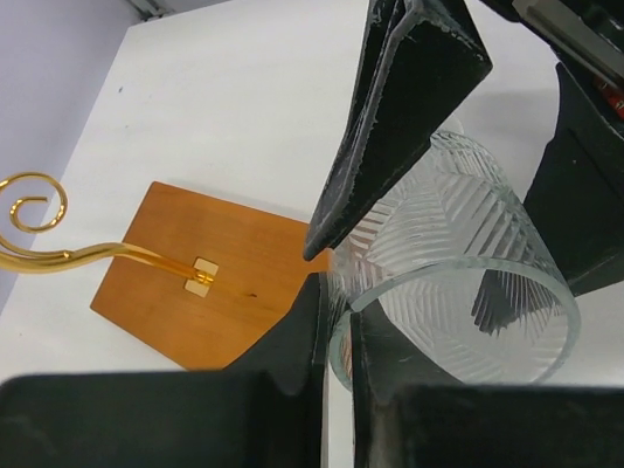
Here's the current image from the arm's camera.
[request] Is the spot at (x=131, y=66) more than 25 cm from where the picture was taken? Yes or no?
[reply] yes
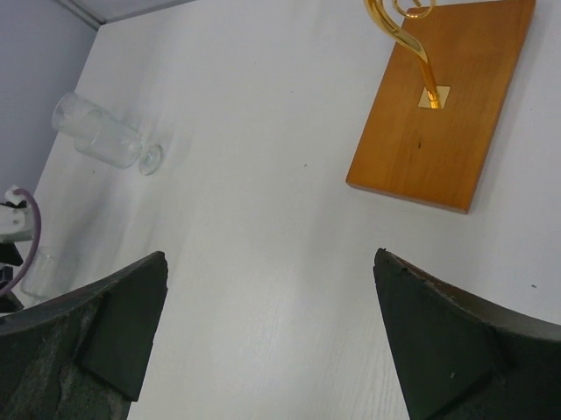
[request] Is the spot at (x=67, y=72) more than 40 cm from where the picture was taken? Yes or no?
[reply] yes
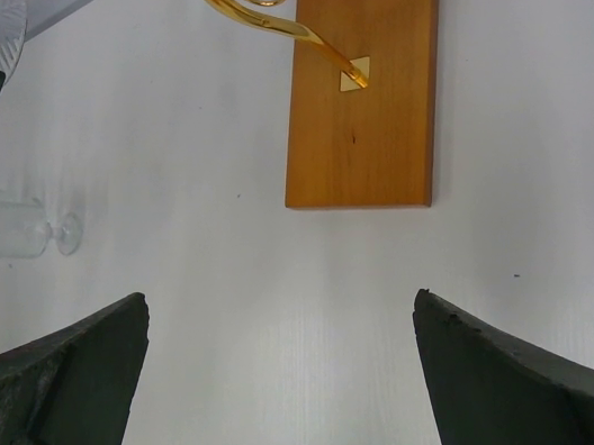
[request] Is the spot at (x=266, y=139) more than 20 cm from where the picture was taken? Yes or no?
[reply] yes
